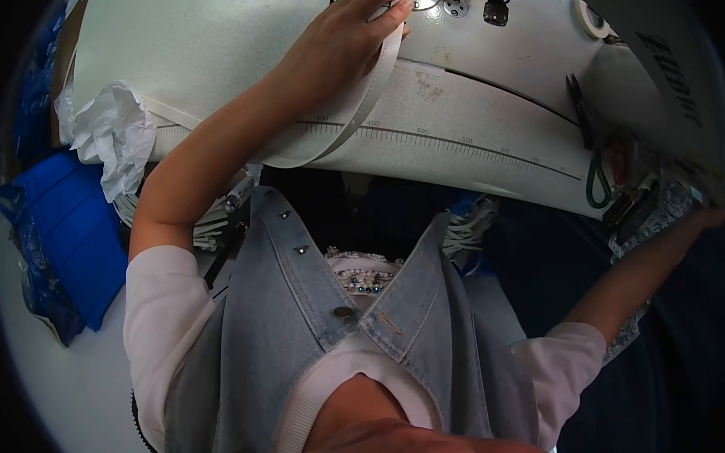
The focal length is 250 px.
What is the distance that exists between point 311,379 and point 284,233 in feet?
0.577

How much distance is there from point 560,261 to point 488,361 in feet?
2.348

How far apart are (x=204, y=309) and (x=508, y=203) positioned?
1.001m

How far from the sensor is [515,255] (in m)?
0.858

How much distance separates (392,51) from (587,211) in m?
0.367

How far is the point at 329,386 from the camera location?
17.7 centimetres

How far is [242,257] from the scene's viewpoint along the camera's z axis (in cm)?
27.1

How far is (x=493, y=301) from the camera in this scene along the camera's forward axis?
1.040 metres

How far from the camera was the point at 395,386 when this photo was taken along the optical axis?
18.4 centimetres

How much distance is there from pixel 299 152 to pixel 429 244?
17.8cm

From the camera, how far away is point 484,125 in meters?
0.224

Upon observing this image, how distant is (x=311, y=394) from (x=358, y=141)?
23.5 centimetres

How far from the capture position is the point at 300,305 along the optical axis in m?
0.210

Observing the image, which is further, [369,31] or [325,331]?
[325,331]

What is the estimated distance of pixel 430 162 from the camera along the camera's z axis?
250 mm

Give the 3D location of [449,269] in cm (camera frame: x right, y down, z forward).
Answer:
(11.1, 5.5, 30.4)

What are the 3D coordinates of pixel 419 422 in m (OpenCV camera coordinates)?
(0.044, 0.158, 0.152)

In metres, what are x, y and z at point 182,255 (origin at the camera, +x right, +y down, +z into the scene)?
(-0.185, 0.030, 0.206)

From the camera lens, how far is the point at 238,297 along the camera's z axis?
20.9cm
